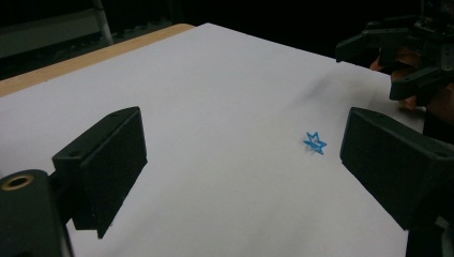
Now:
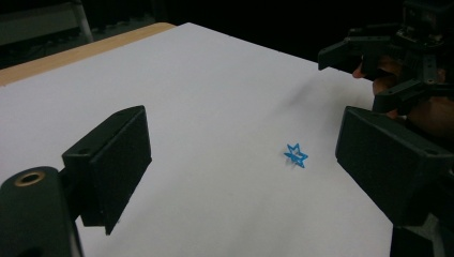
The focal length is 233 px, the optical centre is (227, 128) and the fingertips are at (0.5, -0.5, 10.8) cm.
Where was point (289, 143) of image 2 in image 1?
[308, 131]
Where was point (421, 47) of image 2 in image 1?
[439, 37]
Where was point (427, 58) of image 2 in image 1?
[445, 47]
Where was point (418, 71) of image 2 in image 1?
[436, 59]
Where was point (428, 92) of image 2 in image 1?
[446, 79]
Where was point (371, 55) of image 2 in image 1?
[388, 47]
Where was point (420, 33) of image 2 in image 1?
[438, 23]
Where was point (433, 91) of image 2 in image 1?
[450, 78]
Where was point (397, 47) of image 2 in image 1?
[415, 38]
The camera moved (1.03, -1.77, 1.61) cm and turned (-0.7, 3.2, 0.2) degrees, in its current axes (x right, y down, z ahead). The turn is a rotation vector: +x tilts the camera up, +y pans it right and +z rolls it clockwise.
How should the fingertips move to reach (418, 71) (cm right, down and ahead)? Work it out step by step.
Same point in image 1: (436, 59)
Lens distortion: small
Without the rotation = (436, 59) rotated by (0.7, -3.2, -0.2) degrees = (414, 58)
Parallax in y = 58 − 71 = -13 px
Pixels from centre = 58 − 128 = -70 px
Depth = (focal length × move down − pixels from centre × move ahead) / parallax = (233 × (-1.77) − (-70) × 1.61) / (-13) = (-412.41 − (-112.7)) / (-13) = -299.71 / (-13) = 23.1 cm
Right of the camera ≈ 19.2 cm
Down from the camera ≈ -5.7 cm
Offset = (right, down, depth) − fingertips = (19.2, -5.7, 23.1) − (0.5, -0.5, 10.8) = (18.7, -5.2, 12.3) cm
Would the fingertips close on that exact spot? no
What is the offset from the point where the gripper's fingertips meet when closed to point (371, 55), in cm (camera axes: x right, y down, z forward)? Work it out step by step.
Same point in image 1: (388, 47)
Lens distortion: small
Without the rotation = (388, 47) rotated by (0.7, -3.2, -0.2) degrees = (370, 46)
Parallax in y = 46 − 55 = -9 px, too small to triangulate
Depth ≈ 28.1 cm
Right of the camera ≈ 17.5 cm
Down from the camera ≈ -9.0 cm
Offset = (right, down, depth) − fingertips = (17.5, -9.0, 28.1) − (0.5, -0.5, 10.8) = (17.0, -8.5, 17.3) cm
Would the fingertips close on that exact spot? no
